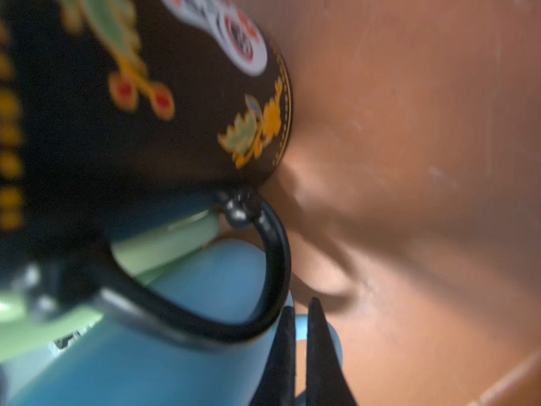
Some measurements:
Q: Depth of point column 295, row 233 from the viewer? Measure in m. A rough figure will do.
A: around 0.13 meters
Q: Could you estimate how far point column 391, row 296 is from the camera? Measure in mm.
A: around 116 millimeters
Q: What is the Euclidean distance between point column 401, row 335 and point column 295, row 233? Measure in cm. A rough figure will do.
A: around 7 centimeters
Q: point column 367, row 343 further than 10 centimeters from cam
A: yes
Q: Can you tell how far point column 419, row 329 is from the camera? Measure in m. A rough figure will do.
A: around 0.11 meters
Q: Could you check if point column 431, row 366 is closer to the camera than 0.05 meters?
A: no
